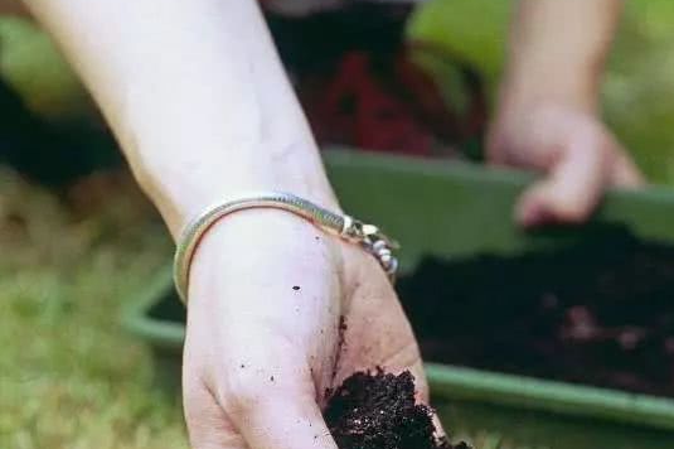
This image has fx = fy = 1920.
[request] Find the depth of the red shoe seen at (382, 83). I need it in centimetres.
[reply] 99.9 centimetres
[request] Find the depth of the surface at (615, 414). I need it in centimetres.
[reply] 72.9 centimetres
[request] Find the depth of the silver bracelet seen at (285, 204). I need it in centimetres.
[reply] 61.9 centimetres
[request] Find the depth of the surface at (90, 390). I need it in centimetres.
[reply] 82.4 centimetres
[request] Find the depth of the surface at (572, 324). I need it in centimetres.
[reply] 87.2 centimetres
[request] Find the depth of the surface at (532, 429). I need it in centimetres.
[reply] 75.4 centimetres
